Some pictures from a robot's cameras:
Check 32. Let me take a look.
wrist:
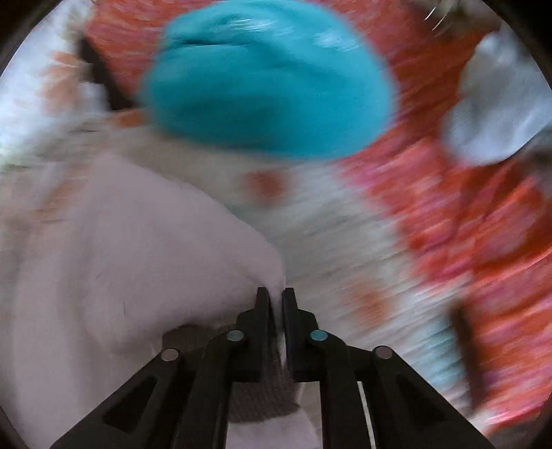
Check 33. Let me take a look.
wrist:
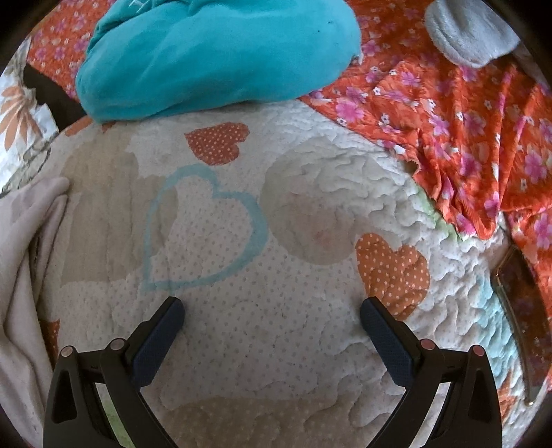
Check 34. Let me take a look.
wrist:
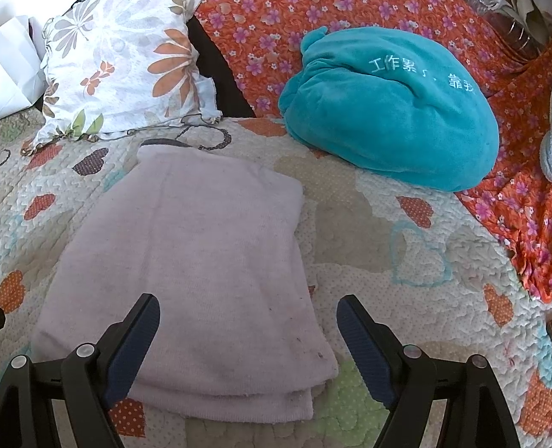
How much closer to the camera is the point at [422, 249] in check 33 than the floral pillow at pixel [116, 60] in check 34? 0.23 m
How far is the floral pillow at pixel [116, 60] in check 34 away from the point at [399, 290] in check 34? 0.57 m
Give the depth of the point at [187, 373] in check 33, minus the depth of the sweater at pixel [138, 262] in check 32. -0.05 m
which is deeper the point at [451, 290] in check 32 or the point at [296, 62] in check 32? the point at [451, 290] in check 32
